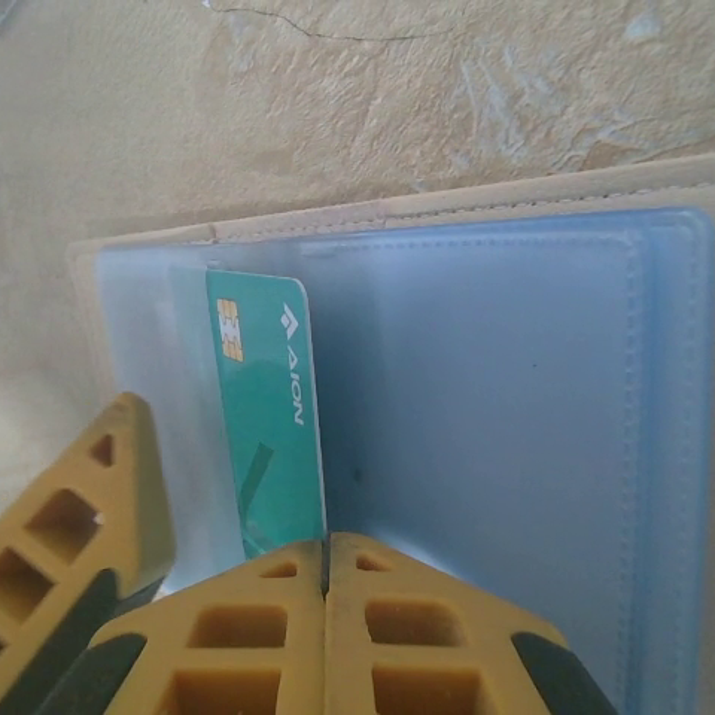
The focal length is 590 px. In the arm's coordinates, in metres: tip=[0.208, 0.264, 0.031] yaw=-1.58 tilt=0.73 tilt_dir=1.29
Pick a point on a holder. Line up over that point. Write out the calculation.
Holder: pixel (525, 371)
Spot straight below the gripper: (390, 522)
Gap right in the picture: about 0.023 m
Gap up in the picture: about 0.033 m
Picture right, in the arm's axes = (cos(yaw), sin(yaw)) = (cos(-1.58), sin(-1.58)) = (-0.009, -1.000)
Picture up, in the arm's axes = (-sin(yaw), cos(yaw)) = (1.000, -0.009)
Move = gap right * picture right + gap up * picture up = 0.023 * (-0.009, -1.000) + 0.033 * (1.000, -0.009) = (0.033, -0.023) m
New position = tip + move = (0.208, 0.264) + (0.033, -0.023) = (0.241, 0.241) m
Distance to move = sqrt(0.033^2 + (-0.023)^2) = 0.040 m
Lined up already (within 0.02 m)? 0.040 >= 0.02, so no
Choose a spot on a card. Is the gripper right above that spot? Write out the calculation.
Card: pixel (267, 431)
Spot straight below the gripper: (390, 522)
Gap right in the picture: about -0.018 m
Gap up in the picture: about 0.017 m
Picture right, in the arm's axes = (cos(yaw), sin(yaw)) = (cos(-1.58), sin(-1.58)) = (-0.009, -1.000)
Picture up, in the arm's axes = (-sin(yaw), cos(yaw)) = (1.000, -0.009)
Move = gap right * picture right + gap up * picture up = -0.018 * (-0.009, -1.000) + 0.017 * (1.000, -0.009) = (0.017, 0.018) m
New position = tip + move = (0.208, 0.264) + (0.017, 0.018) = (0.225, 0.282) m
Distance to move = sqrt(0.017^2 + 0.018^2) = 0.025 m
Lined up (within 0.02 m)? 0.025 >= 0.02, so no
